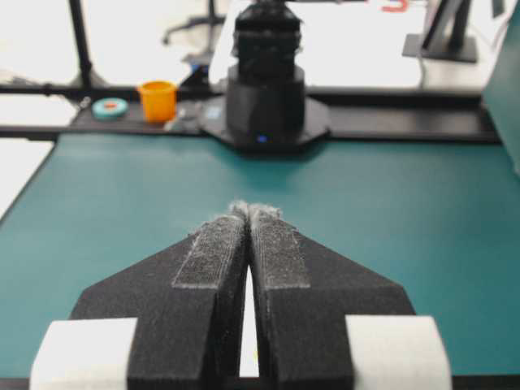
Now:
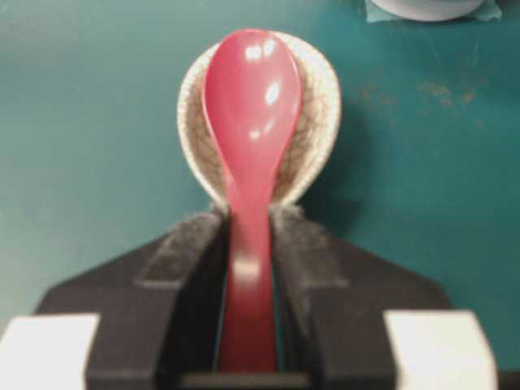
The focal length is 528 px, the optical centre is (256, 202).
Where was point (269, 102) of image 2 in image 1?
out of view
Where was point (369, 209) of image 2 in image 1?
out of view
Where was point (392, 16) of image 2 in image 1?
out of view
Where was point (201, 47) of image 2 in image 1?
out of view
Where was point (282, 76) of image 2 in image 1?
out of view
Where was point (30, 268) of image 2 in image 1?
out of view
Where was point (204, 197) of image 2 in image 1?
out of view
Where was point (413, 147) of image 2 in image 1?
out of view
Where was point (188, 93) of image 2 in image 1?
out of view
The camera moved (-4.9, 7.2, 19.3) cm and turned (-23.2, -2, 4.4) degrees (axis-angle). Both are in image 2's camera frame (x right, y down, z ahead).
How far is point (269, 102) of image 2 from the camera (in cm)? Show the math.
Same point in image 1: out of view, so can't triangulate
Depth by eye ≈ 19.7 cm
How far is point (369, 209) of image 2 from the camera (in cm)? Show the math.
Same point in image 1: out of view, so can't triangulate
Depth by eye ≈ 20.7 cm
